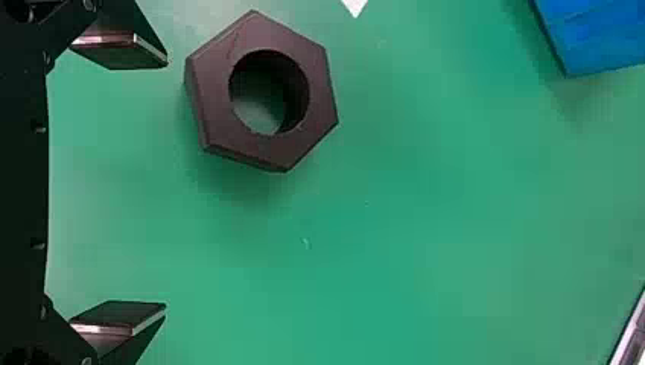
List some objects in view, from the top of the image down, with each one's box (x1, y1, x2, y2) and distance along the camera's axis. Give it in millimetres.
- blue block: [532, 0, 645, 76], 343 mm
- black hexagonal nut: [186, 11, 338, 172], 195 mm

